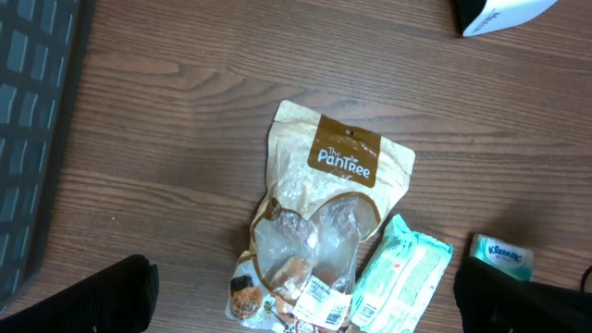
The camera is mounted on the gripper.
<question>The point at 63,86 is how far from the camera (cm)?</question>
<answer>It's about 26 cm away.</answer>
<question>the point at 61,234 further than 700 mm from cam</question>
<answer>no</answer>
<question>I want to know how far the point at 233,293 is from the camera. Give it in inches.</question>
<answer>Roughly 11 in from the viewpoint.</answer>
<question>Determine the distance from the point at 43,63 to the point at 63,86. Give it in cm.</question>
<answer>Roughly 4 cm.</answer>
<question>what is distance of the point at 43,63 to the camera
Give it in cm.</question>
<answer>The depth is 23 cm.</answer>
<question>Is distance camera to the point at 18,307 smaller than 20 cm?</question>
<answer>no</answer>
